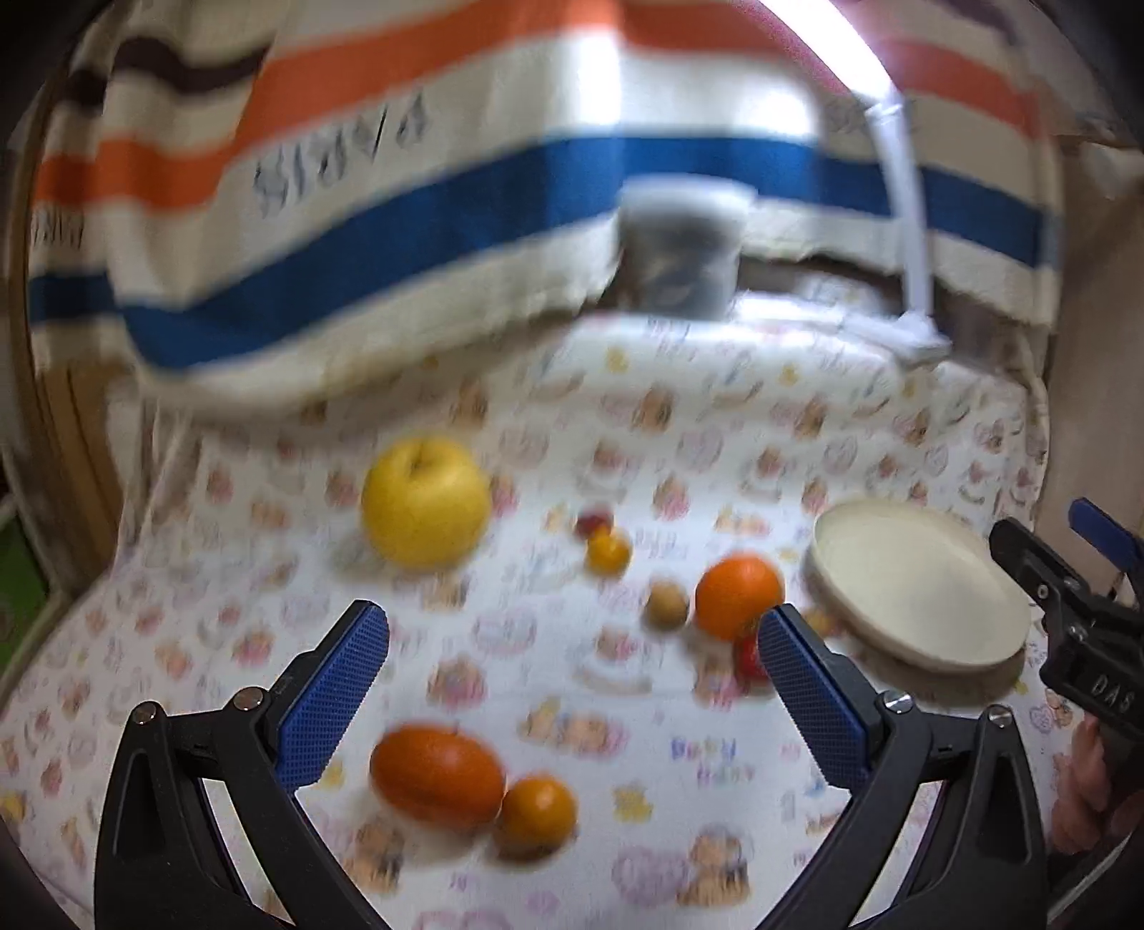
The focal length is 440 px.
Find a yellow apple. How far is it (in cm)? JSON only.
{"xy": [427, 502], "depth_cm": 24.5}
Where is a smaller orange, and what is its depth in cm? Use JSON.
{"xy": [538, 810], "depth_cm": 12.0}
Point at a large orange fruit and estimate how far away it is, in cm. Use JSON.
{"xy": [436, 777], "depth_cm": 11.5}
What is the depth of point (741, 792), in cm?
14.2
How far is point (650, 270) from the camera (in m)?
0.291
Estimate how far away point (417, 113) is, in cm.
19.2
